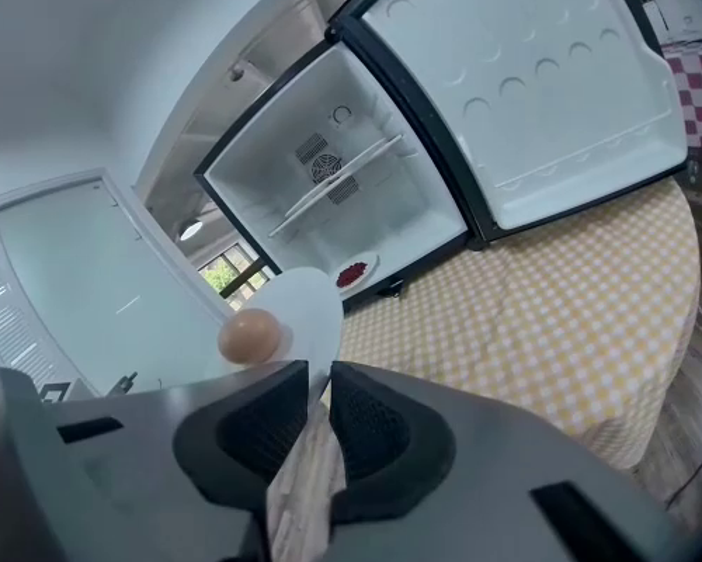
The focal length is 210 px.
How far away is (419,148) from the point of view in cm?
32.7

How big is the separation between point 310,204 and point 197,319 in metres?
1.385

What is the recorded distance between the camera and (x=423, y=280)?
45.6 cm

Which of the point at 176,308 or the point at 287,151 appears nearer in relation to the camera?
the point at 287,151

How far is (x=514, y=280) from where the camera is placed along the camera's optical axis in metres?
0.297

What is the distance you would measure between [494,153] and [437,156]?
88mm

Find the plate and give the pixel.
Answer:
(305, 308)

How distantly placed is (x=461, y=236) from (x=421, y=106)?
0.251 m

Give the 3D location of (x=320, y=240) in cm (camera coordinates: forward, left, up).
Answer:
(63.9, 9.2, 12.3)

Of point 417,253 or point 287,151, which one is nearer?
point 417,253

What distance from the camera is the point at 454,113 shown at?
23.7cm

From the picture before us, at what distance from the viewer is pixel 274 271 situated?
18.10 inches

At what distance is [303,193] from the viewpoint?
0.561 metres

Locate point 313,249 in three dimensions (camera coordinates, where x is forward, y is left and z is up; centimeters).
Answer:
(63.1, 11.2, 9.6)

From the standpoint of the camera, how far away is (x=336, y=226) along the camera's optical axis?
61.4 centimetres

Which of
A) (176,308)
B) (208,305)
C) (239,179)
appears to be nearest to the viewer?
(239,179)

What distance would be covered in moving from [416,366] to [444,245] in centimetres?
23.9

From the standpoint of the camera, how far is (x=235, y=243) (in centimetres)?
393.0
